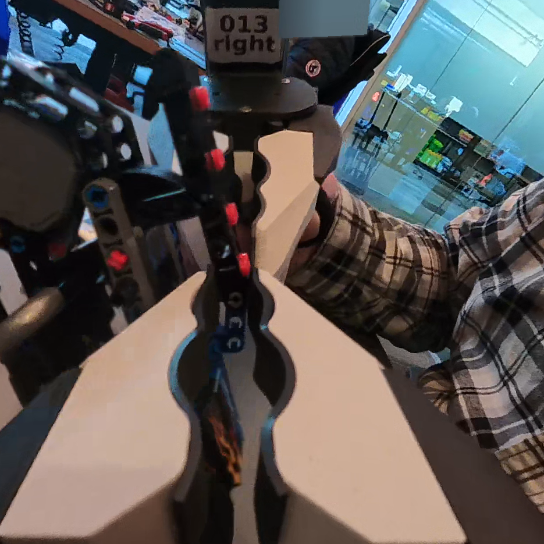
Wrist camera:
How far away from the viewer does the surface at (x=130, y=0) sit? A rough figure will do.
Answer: approximately 193 cm
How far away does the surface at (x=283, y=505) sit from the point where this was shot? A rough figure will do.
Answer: approximately 7 cm
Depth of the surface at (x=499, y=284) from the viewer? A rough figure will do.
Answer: approximately 36 cm
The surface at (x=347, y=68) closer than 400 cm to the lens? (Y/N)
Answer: Y
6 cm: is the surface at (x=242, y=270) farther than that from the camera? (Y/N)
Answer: Y
